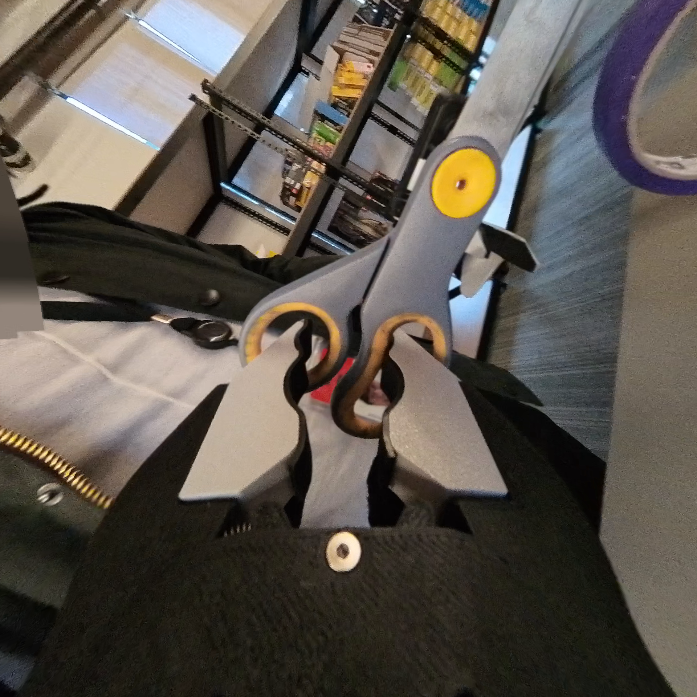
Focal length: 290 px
The yellow pivot at (465, 183) and the point at (604, 30): which is further from the camera? Answer: point at (604, 30)
The point at (219, 183) and the point at (103, 499): which is further from the camera? Answer: point at (219, 183)
The point at (476, 371) and the point at (682, 521): which is further from the camera? Answer: point at (476, 371)
The point at (582, 327) and the point at (253, 17): which is further from the camera? Answer: point at (253, 17)
In the actual world, the yellow pivot at (465, 183) is how far from the point at (219, 183) in m? Number only. Answer: 2.078
